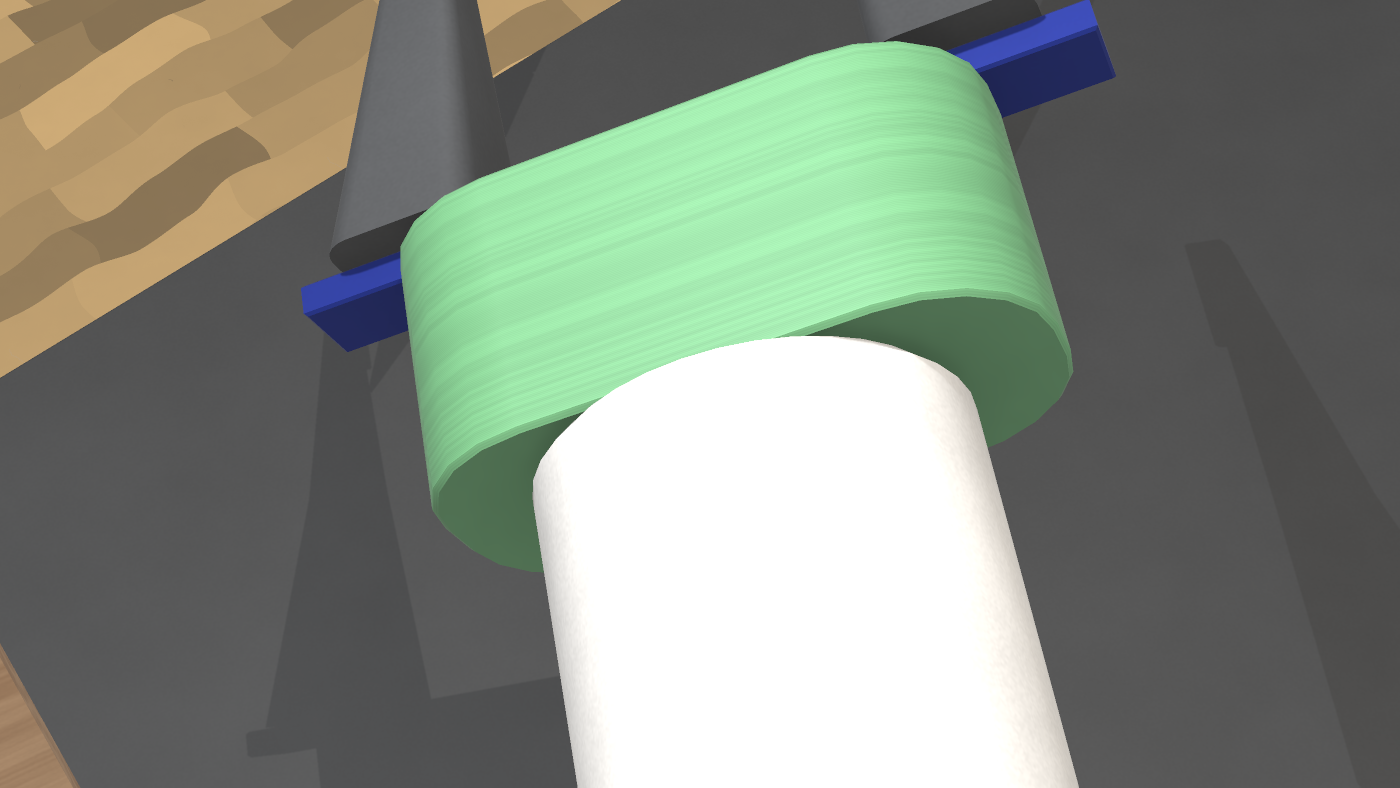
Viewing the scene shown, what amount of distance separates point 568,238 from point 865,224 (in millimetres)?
46

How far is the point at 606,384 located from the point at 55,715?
284 mm

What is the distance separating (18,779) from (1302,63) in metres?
0.415

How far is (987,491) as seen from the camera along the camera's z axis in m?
0.320

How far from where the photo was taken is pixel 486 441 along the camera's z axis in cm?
33.0

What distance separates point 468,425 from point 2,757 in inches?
6.67

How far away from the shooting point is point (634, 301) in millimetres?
329

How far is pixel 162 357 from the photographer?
2.032 ft

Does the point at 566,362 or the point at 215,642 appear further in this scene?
the point at 215,642

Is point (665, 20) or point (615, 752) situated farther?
point (665, 20)

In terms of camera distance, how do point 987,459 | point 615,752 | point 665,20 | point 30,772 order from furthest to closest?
point 665,20 > point 30,772 > point 987,459 > point 615,752

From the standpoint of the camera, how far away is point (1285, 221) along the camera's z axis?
2.089ft

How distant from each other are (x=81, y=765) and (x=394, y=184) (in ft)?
0.780

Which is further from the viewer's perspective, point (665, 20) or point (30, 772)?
point (665, 20)

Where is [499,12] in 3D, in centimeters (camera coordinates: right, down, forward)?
(-15.8, -30.1, 181.7)

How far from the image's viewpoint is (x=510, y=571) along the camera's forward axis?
0.578m

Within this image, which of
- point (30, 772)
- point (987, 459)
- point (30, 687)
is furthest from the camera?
point (30, 687)

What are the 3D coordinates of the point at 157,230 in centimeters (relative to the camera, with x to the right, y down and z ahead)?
(-40.0, -12.1, 169.6)

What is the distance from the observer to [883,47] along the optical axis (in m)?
0.336

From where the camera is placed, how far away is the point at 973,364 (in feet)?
1.095

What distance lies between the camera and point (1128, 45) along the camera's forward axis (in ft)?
2.221

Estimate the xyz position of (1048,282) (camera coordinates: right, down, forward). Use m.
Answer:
(0.051, -0.016, 0.338)

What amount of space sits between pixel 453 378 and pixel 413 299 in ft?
0.068
